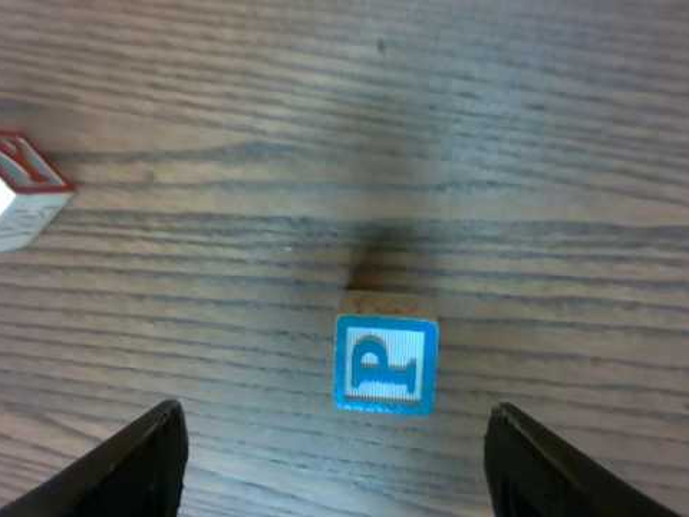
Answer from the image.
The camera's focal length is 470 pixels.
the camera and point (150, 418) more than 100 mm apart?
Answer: no
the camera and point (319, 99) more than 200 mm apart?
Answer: no
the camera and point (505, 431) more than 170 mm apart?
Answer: no
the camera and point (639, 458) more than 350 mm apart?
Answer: no
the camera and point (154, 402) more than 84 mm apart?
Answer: yes
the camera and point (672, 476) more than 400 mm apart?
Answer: no
